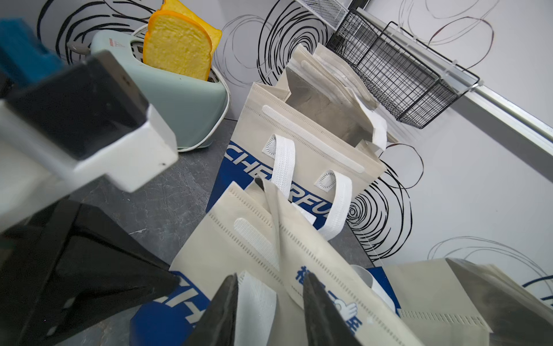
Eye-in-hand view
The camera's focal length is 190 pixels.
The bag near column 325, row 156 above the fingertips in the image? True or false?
True.

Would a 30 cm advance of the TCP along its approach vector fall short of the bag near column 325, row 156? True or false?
False.

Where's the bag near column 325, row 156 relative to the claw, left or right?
right

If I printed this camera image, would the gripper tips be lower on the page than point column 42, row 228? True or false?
True.

